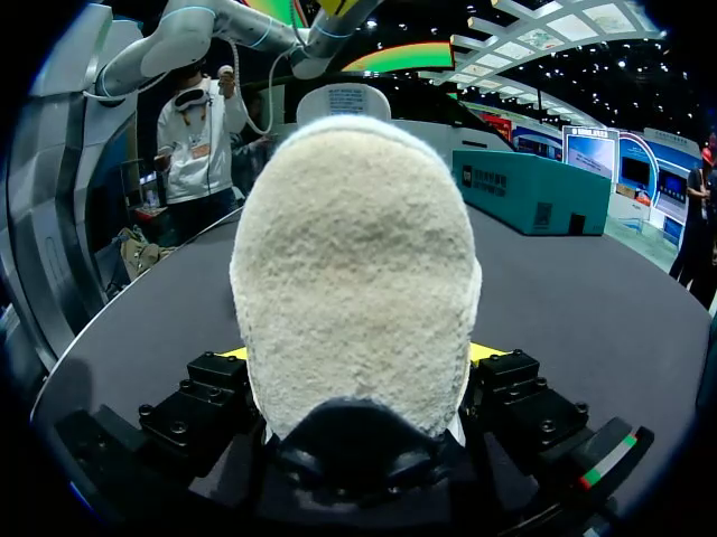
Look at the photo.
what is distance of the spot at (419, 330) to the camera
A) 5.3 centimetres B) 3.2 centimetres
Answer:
A) 5.3 centimetres
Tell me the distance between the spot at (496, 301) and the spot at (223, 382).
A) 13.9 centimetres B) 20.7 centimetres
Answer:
B) 20.7 centimetres
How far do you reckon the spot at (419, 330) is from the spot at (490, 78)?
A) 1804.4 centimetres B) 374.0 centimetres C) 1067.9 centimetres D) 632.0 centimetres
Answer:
D) 632.0 centimetres
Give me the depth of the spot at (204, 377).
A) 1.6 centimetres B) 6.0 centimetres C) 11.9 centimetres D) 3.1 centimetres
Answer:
B) 6.0 centimetres
